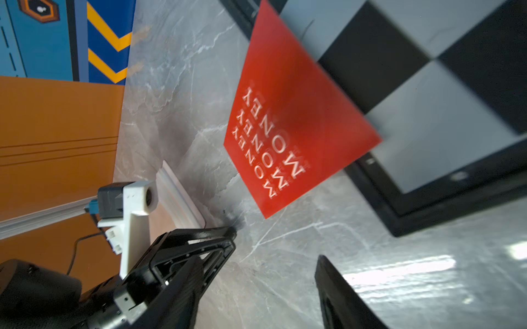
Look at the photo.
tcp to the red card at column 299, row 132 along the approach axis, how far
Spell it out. Forty-seven millimetres.
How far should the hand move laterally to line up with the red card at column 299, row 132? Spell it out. Twenty-four millimetres to the right.
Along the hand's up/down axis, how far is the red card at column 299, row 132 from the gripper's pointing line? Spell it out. Fifty-two millimetres up.
